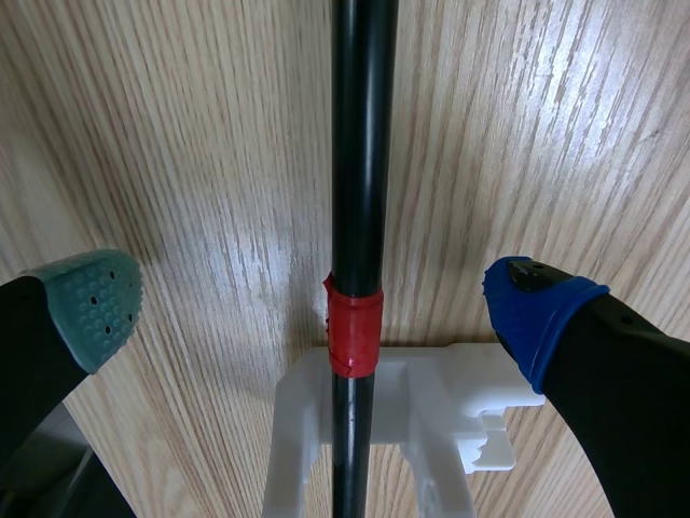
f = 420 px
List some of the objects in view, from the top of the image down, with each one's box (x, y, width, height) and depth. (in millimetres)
- black rod: [332, 0, 66, 518]; 70 mm
- white plastic bracket: [262, 343, 282, 175]; 130 mm

